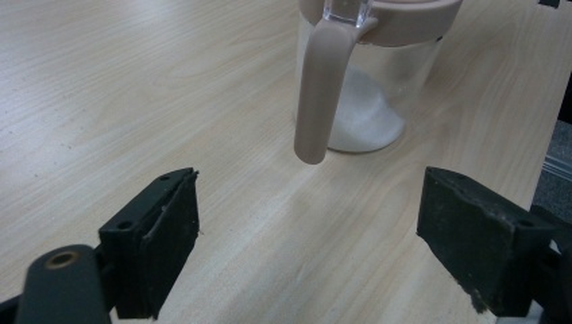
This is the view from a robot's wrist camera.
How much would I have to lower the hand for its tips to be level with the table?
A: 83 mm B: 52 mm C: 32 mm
B
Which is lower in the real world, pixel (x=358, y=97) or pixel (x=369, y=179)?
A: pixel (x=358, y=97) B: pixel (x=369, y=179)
B
